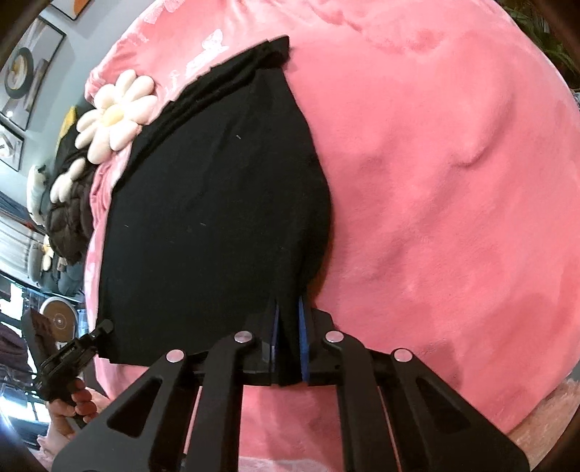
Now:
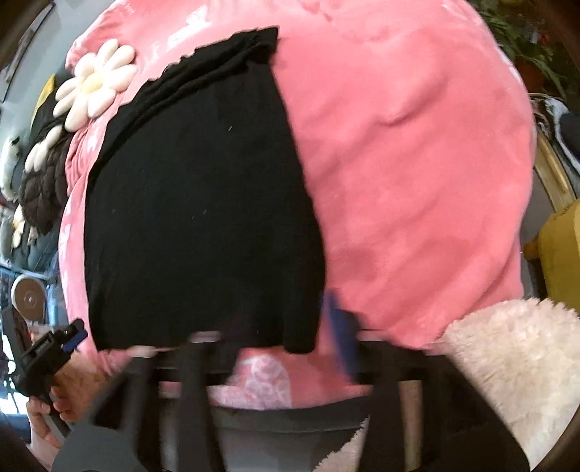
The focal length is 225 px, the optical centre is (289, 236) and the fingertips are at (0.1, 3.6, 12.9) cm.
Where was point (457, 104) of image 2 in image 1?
[528, 127]
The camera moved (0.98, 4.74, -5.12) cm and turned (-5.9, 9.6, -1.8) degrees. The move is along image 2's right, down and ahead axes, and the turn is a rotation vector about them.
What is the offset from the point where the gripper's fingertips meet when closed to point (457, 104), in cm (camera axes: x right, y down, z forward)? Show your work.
In image 1: (528, 127)
Lens distortion: too large to triangulate
Depth ≈ 16.3 cm
Right of the camera ≈ 18.6 cm
Down from the camera ≈ -14.6 cm
From the fingertips = (right, down, depth) - fingertips = (18.6, -14.6, 16.3) - (0.1, 3.6, 12.9) = (18.5, -18.2, 3.4) cm
Between the fingers? no
